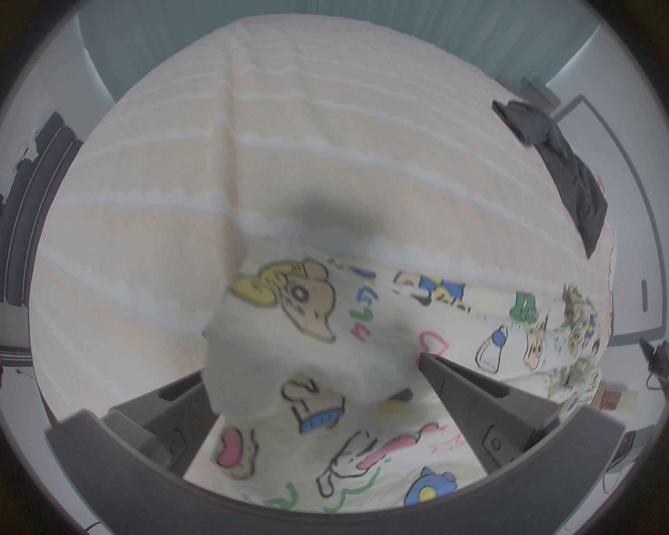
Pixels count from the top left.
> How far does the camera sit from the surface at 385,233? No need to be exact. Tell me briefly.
From the viewpoint of this photo, the surface at 385,233 is 120 mm away.
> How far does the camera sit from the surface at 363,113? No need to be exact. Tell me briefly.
From the viewpoint of this photo, the surface at 363,113 is 148 mm away.
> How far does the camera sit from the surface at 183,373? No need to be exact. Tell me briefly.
From the viewpoint of this photo, the surface at 183,373 is 79 mm away.
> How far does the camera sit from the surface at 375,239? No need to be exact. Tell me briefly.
From the viewpoint of this photo, the surface at 375,239 is 117 mm away.
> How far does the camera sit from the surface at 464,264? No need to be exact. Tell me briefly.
From the viewpoint of this photo, the surface at 464,264 is 126 mm away.
